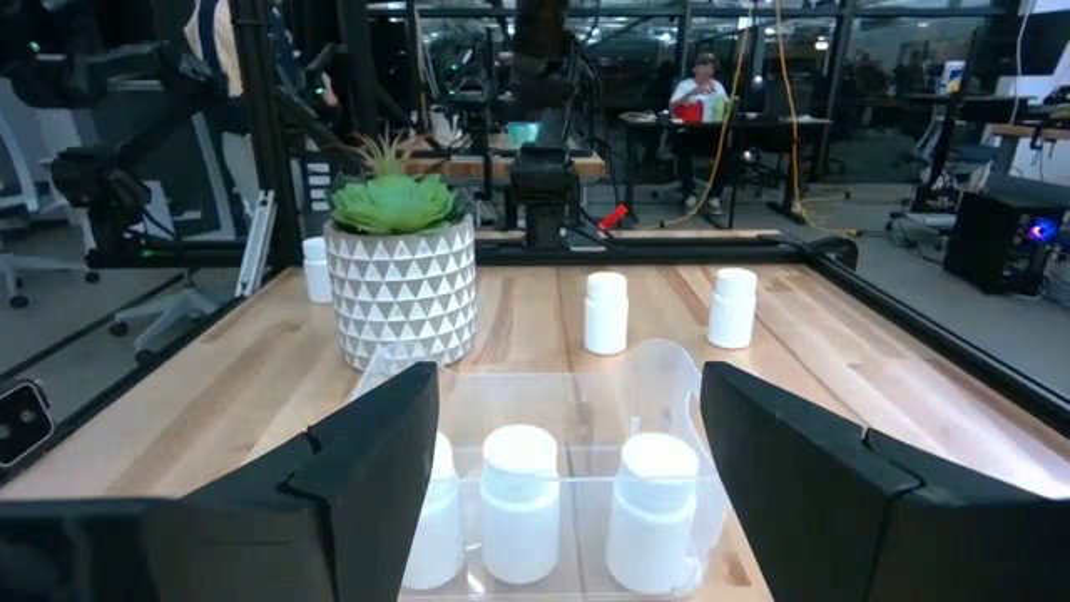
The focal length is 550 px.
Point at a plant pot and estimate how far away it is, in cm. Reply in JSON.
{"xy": [403, 276], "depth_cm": 43.9}
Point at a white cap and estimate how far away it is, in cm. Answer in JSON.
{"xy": [738, 281], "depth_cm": 50.3}
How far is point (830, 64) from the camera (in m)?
3.699
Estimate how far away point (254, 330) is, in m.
0.569
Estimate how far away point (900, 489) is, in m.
0.064
